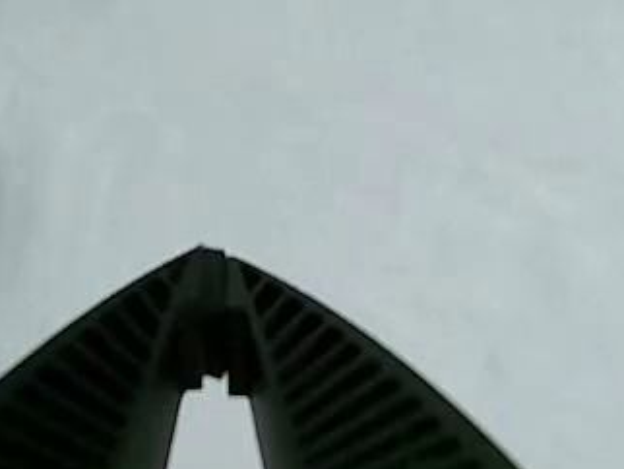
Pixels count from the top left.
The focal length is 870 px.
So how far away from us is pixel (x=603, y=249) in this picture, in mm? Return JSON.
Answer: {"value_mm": 195}
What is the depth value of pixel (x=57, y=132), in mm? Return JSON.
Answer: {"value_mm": 174}
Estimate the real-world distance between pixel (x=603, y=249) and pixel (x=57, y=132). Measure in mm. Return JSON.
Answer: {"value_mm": 119}
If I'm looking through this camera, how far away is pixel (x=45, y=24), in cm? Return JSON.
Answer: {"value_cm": 16.2}
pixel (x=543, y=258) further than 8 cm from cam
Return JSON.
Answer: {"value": true}
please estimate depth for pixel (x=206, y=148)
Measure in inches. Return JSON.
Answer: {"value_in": 7.0}
